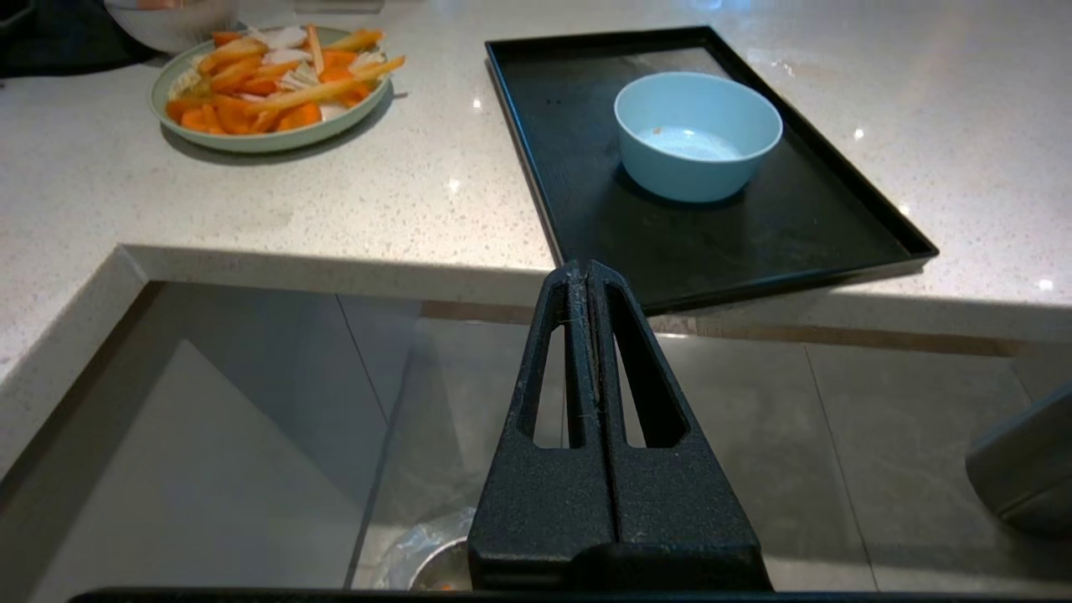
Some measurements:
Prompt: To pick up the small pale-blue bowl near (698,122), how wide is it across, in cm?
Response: Around 11.6 centimetres across.

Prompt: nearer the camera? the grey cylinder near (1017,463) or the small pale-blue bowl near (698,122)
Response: The small pale-blue bowl sits closer.

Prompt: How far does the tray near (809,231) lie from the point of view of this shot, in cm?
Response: I'd estimate 38.7 centimetres.

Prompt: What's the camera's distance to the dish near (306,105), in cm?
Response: I'd say 43.6 centimetres.

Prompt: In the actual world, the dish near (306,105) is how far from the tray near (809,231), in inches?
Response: Best guess: 15.6 inches.

